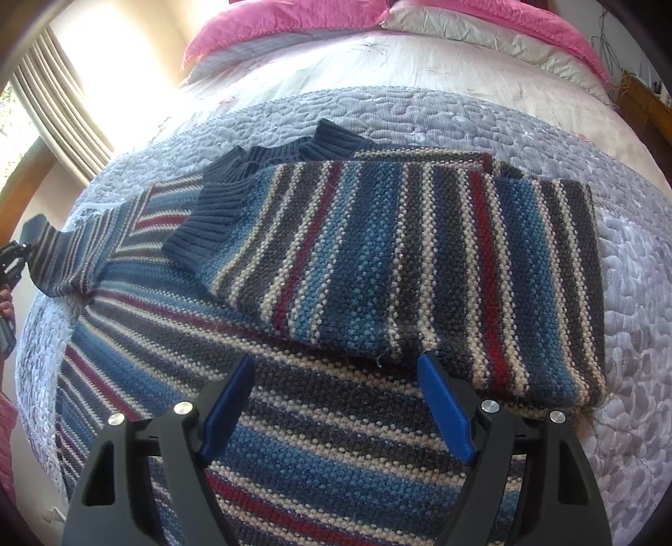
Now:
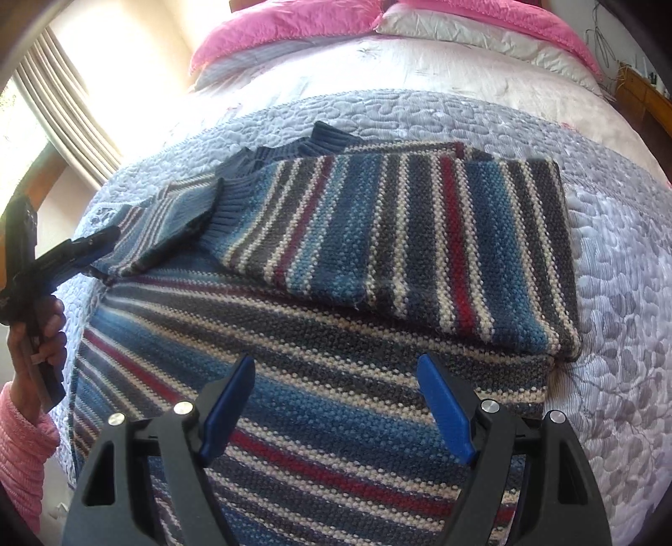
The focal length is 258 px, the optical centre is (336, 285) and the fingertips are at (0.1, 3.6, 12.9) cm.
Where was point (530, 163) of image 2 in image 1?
[565, 185]
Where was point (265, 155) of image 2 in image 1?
[260, 156]
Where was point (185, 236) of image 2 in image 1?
[168, 251]
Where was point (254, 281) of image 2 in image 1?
[249, 317]
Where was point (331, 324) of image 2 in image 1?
[344, 379]
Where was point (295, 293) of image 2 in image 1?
[300, 340]
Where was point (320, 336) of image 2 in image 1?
[332, 393]
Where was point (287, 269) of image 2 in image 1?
[289, 308]
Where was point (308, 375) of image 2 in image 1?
[318, 437]
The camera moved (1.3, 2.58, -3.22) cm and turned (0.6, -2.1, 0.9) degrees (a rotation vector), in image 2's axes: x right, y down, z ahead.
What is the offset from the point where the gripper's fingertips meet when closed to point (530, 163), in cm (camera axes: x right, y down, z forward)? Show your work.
Same point in image 1: (565, 185)
Lens distortion: too large to triangulate
Depth ≈ 15.3 cm
Right of the camera ≈ 16.4 cm
Down from the camera ≈ -10.3 cm
From the fingertips = (right, down, depth) - fingertips = (16.4, -10.3, 15.3) - (0.1, 3.6, 12.9) = (16.3, -13.9, 2.4) cm
Between the fingers? no
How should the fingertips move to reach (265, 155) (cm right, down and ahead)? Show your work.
Same point in image 1: (260, 156)
Lens distortion: too large to triangulate
Depth ≈ 28.3 cm
Right of the camera ≈ -8.8 cm
Down from the camera ≈ -16.2 cm
From the fingertips = (right, down, depth) - fingertips = (-8.8, -16.2, 28.3) - (0.1, 3.6, 12.9) = (-8.9, -19.8, 15.4) cm
Between the fingers? no
